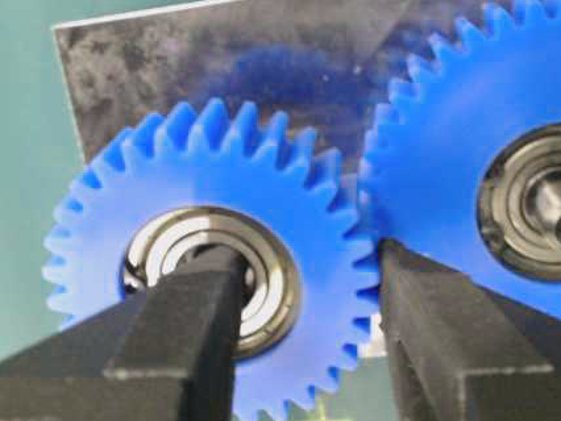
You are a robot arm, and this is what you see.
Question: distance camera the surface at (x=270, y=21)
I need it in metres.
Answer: I'd estimate 0.206 metres.

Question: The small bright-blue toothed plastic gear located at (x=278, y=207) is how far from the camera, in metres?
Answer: Close to 0.176 metres.

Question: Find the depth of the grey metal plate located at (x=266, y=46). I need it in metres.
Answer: Looks like 0.207 metres.

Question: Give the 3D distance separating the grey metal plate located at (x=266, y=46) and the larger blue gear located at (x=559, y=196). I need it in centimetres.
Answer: I get 8.1 centimetres.

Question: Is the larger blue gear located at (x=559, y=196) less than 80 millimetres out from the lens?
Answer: no

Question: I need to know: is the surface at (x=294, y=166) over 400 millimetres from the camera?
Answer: no

